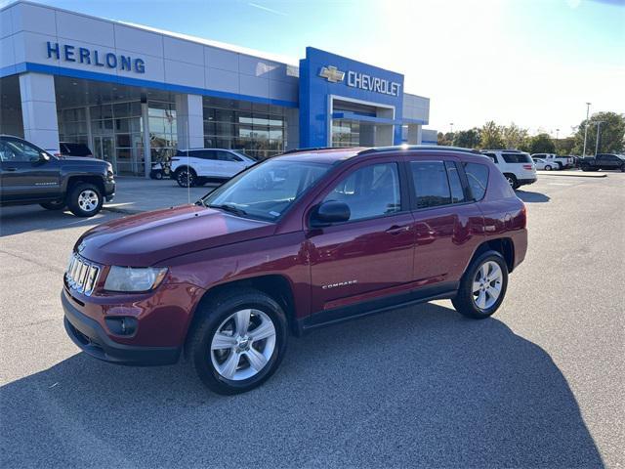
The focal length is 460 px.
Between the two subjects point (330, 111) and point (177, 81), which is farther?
point (330, 111)

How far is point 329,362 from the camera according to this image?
393 cm

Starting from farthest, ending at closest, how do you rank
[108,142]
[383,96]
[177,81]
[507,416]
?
[383,96] > [108,142] > [177,81] > [507,416]

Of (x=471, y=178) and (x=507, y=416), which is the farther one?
(x=471, y=178)

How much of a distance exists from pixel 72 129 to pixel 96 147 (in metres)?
3.21

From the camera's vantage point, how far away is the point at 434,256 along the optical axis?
4.42 m

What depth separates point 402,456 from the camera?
2.74 metres

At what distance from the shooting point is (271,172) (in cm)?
452

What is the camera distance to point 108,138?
29.9 meters

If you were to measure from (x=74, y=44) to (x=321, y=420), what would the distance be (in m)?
21.4

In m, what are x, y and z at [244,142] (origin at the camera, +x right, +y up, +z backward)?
(-4.78, 6.49, -32.62)

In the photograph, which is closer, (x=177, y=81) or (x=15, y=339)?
(x=15, y=339)

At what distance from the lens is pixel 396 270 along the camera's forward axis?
4.15 meters

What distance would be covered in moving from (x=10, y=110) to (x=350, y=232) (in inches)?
1599

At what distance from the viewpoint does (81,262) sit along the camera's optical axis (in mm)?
3439

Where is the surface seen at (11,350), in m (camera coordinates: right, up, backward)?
(-2.63, -1.01, -4.05)

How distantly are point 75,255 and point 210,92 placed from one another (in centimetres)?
2328

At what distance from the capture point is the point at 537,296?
19.2 feet

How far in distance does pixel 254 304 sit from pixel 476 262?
2.58m

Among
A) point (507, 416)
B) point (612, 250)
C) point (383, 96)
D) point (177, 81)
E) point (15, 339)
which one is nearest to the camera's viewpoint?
point (507, 416)

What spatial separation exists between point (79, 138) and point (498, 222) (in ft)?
109

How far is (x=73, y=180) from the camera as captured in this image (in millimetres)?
11188

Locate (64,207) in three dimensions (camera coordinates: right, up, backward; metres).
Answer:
(-6.59, 0.71, -12.34)
